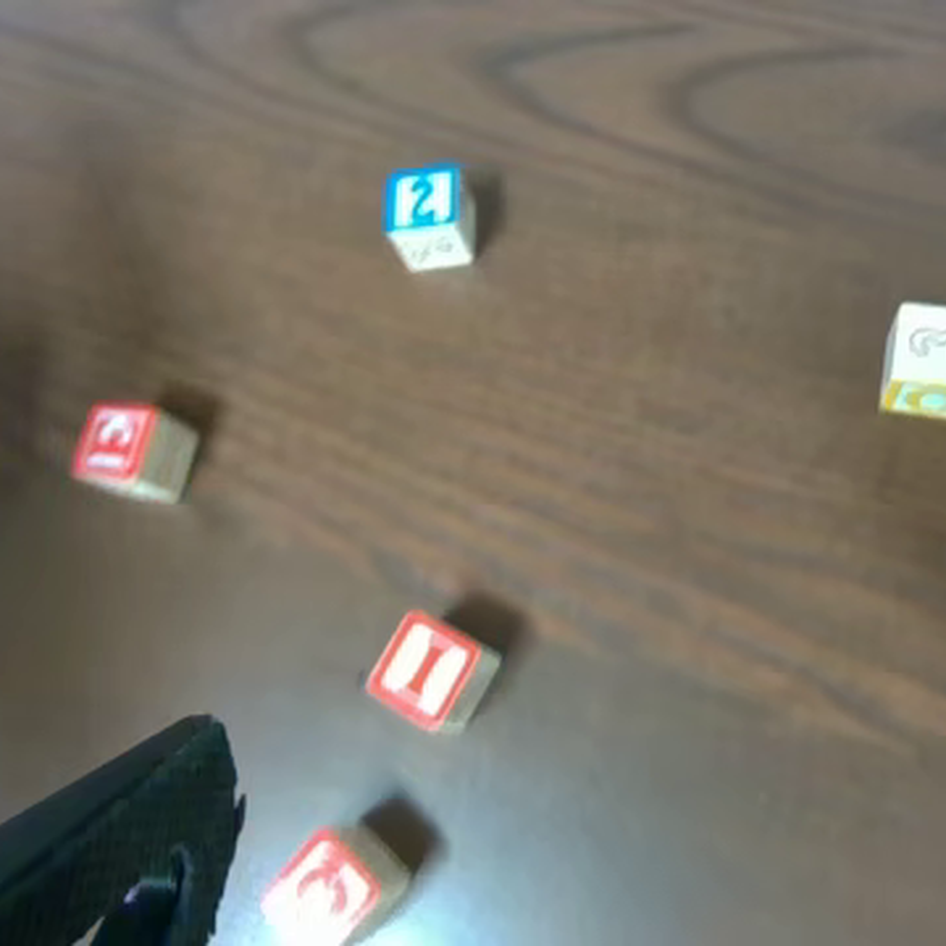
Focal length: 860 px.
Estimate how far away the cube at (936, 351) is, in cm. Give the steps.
True span ≈ 3.9 cm
Edge pixels: (928, 415), (942, 305)
Apparent span = sqrt((942 - 928)^2 + (415 - 305)^2) = 111 px
Distance from the camera = focal length * true span / apparent span = 860 * 3.9 / 111 = 30.2 cm
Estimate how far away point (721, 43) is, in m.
0.39
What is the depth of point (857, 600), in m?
0.30
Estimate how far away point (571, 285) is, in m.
0.36
